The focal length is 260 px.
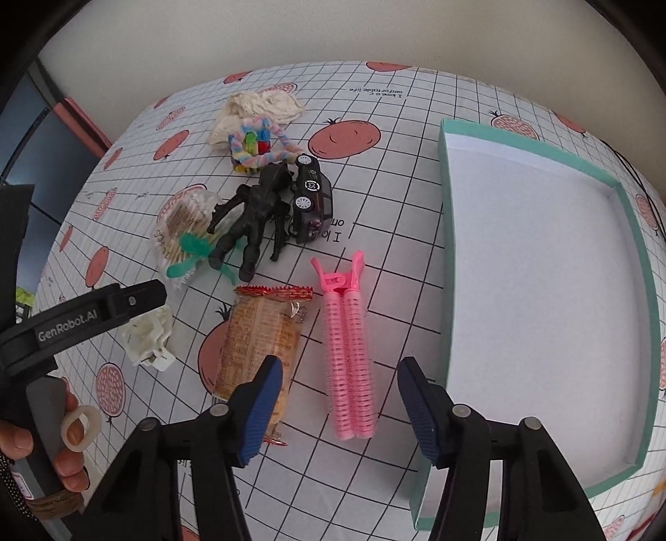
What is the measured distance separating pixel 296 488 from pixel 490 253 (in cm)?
20.5

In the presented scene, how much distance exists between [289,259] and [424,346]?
0.356 ft

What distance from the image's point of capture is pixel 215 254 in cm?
14.8

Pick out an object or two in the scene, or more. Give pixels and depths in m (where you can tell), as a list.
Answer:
- snack packet (258, 339): 0.140 m
- pink hair-roller clip (348, 344): 0.134 m
- wall (333, 28)
- teal box (449, 266)
- black toy car (310, 196): 0.157 m

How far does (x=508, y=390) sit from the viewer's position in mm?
126

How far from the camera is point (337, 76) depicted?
0.265m

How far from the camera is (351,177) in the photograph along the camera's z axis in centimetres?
19.5

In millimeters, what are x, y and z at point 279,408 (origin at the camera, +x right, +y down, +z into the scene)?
(-34, 69, 140)

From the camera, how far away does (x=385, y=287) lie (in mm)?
162

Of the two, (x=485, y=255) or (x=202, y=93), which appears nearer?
(x=485, y=255)

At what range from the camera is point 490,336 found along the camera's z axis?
5.46 inches

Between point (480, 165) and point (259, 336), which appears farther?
point (480, 165)

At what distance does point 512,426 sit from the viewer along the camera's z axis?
0.064 meters

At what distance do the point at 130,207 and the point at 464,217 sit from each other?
0.398 metres

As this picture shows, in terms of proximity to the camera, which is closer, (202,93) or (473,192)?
(473,192)

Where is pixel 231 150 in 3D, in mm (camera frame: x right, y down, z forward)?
(-91, -123, 181)

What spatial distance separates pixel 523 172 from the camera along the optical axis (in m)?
0.169

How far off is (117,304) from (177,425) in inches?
2.94
